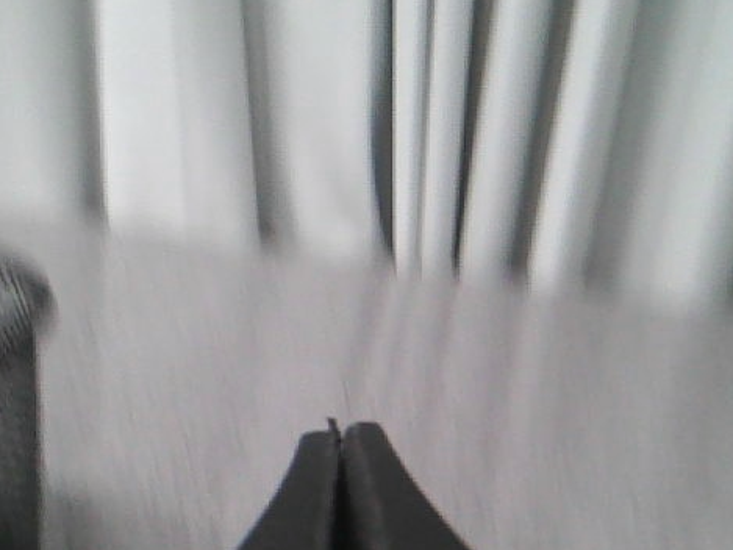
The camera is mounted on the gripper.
Q1. Range to pixel (388,516)?
a) 3.3 inches
b) 1.0 inches
c) 1.8 inches
A1. a)

Q2. I need the actual distance from pixel (575,363) to pixel (652,267), not the on-screen one.
a) 8.7 inches
b) 16.4 inches
A2. a)

Q3. For this image, determine the depth of pixel (535,96).
a) 49.6 inches
b) 103.7 inches
c) 217.0 inches
d) 23.7 inches
A3. d)

Q4. what is distance between pixel (355,544) and pixel (413,405)
a) 11.9 inches
b) 2.5 inches
c) 5.5 inches
d) 25.7 inches
A4. a)

